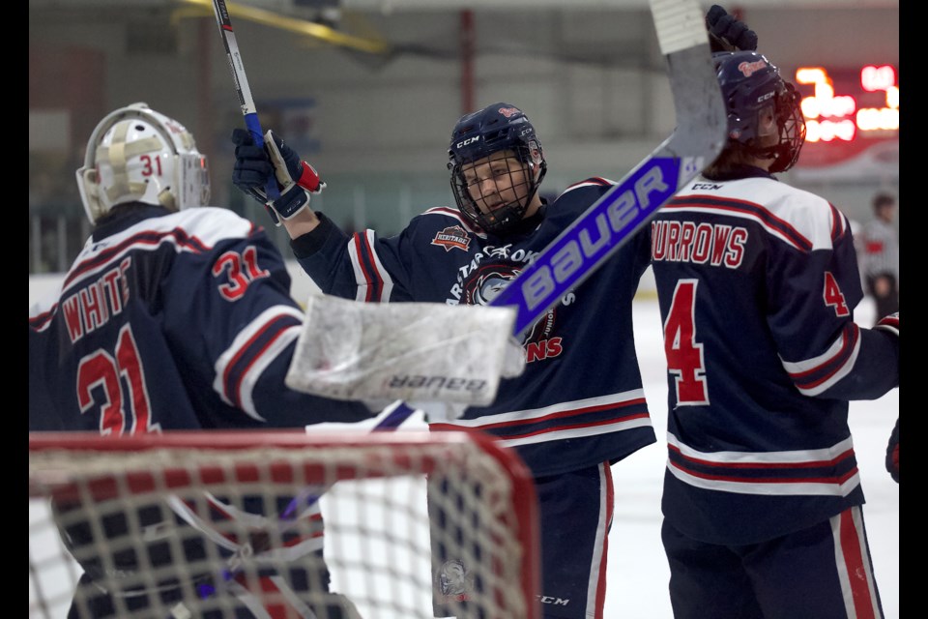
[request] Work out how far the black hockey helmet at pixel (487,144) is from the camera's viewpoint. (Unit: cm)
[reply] 384.2 centimetres
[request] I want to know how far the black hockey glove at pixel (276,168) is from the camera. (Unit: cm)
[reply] 391.7 centimetres
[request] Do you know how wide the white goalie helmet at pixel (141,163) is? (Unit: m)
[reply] 0.243 metres
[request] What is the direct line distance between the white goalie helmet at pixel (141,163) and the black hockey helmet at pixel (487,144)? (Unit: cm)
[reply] 94.5 centimetres
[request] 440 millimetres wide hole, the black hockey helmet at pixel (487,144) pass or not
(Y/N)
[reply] Y
